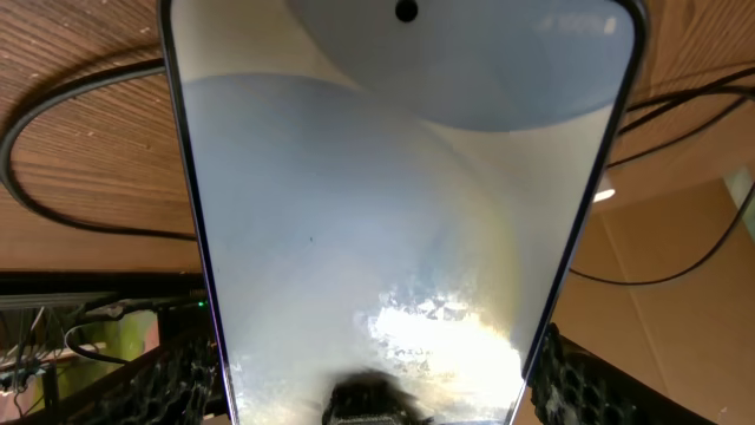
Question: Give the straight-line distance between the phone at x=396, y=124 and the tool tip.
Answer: 2.3 in

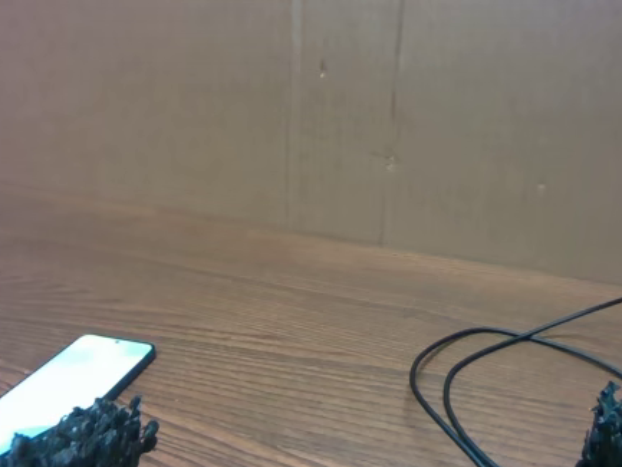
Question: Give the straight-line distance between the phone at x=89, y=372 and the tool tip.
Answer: 14.3 in

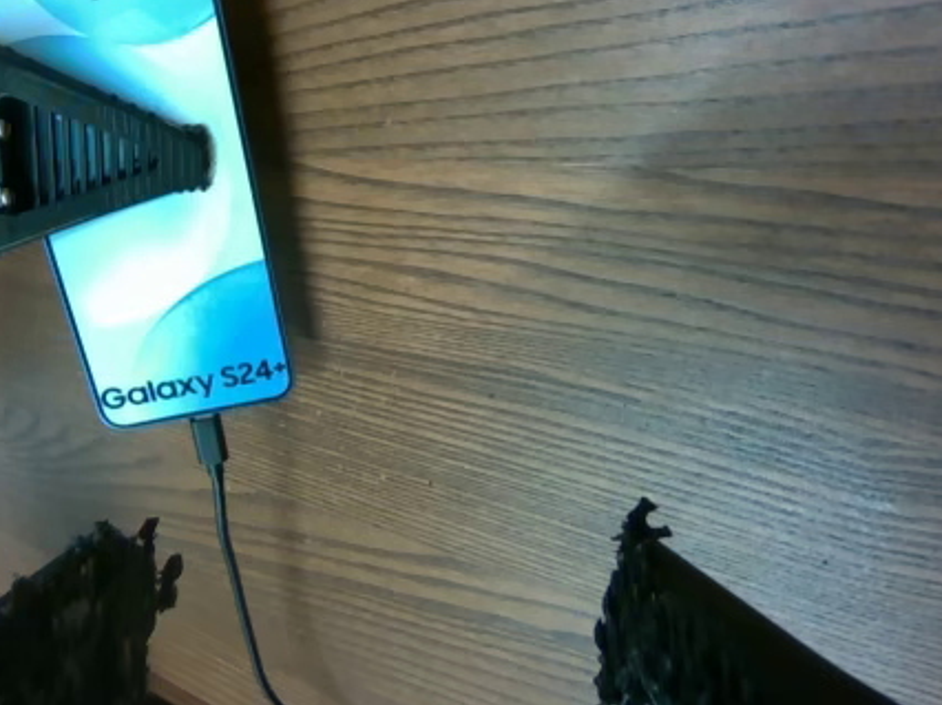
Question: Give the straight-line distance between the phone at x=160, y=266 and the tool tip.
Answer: 7.3 in

